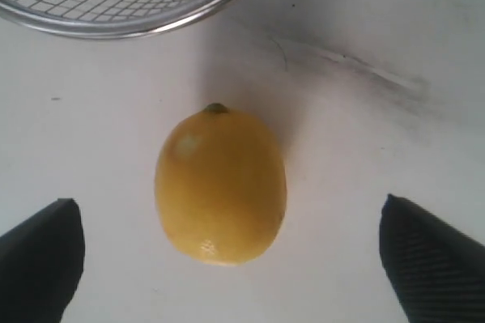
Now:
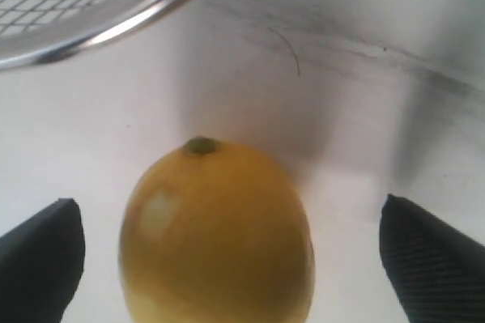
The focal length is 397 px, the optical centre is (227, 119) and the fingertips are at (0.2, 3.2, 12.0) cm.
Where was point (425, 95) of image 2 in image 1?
[370, 89]
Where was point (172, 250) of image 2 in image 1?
[195, 168]
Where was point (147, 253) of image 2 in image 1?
[178, 170]
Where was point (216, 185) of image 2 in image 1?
[225, 131]
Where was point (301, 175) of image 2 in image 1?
[283, 141]
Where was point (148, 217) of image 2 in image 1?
[180, 147]
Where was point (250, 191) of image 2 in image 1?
[247, 137]
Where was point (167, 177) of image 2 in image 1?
[193, 126]
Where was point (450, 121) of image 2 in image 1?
[386, 109]
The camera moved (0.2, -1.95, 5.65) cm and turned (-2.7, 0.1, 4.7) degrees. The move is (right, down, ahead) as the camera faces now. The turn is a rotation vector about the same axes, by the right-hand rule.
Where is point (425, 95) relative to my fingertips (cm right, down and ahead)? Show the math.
Match in image 1: (370, 89)
Lens distortion: small
With the camera's turn undone = (370, 89) rotated by (2.7, -0.1, -4.7) degrees = (366, 58)
Parallax in x = 366 - 425 = -59 px
Pixels from centre = 366 - 227 = 139 px
Depth = (focal length * move right - pixels from centre * move ahead) / parallax = (397 * 0.2 - 139 * 5.65) / (-59) = (79.4 - 785.35) / (-59) = -705.95 / (-59) = 12.0 cm
Right of the camera = (x - centre x) * depth / focal length = (425 - 227) * 12.0 / 397 = 6.0 cm
Down from the camera = (y - centre y) * depth / focal length = (95 - 119) * 12.0 / 397 = -0.7 cm
From the fingertips = (right, down, depth) - fingertips = (6.0, -0.7, 12.0) - (0.2, 3.2, 12.0) = (5.8, -3.9, 0.0) cm
Would the fingertips close on that exact spot? no
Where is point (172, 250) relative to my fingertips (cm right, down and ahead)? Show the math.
Match in image 1: (195, 168)
Lens distortion: small
With the camera's turn undone = (195, 168) rotated by (2.7, -0.1, -4.7) degrees = (198, 152)
Parallax in y = 152 - 250 = -98 px
Pixels from centre = 152 - 119 = 33 px
Depth = (focal length * move down - pixels from centre * move ahead) / parallax = (397 * (-1.95) - 33 * 5.65) / (-98) = (-774.15 - 186.45) / (-98) = -960.6 / (-98) = 9.8 cm
Right of the camera = (x - centre x) * depth / focal length = (172 - 227) * 9.8 / 397 = -1.4 cm
Down from the camera = (y - centre y) * depth / focal length = (250 - 119) * 9.8 / 397 = 3.2 cm
From the fingertips = (right, down, depth) - fingertips = (-1.4, 3.2, 9.8) - (0.2, 3.2, 12.0) = (-1.6, 0.0, -2.2) cm
Would the fingertips close on that exact spot? yes
